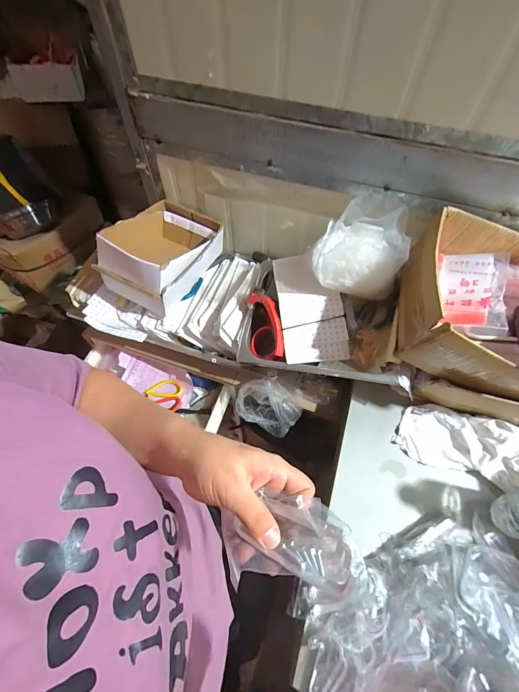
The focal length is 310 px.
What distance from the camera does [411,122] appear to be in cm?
46.9

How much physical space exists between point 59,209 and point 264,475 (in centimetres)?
139.5

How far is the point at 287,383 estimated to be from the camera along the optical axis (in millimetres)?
692

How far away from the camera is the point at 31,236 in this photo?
117.4cm

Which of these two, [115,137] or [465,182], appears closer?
[465,182]

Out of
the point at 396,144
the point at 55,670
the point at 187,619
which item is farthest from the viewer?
the point at 396,144

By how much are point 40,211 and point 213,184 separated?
0.897 meters

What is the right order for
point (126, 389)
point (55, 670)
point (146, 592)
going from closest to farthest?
point (55, 670) → point (146, 592) → point (126, 389)

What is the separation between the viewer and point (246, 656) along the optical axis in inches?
37.48

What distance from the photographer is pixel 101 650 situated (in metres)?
0.190

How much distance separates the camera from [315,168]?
589mm

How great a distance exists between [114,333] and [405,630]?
0.699 metres

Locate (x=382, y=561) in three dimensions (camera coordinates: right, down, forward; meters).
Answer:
(0.187, 0.330, 0.467)

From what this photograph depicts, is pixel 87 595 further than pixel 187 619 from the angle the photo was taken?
No

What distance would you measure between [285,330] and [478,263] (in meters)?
0.351

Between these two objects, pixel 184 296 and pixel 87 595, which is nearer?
pixel 87 595

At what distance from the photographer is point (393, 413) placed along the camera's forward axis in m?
0.602

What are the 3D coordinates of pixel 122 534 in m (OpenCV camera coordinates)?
(-0.103, 0.142, 0.231)

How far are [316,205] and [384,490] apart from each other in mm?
574

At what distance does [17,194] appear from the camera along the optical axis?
1034mm

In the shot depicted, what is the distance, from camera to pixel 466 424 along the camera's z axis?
57.5 centimetres

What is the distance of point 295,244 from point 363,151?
0.253m

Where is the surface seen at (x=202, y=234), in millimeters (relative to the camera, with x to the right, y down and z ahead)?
(-141, -276, 760)
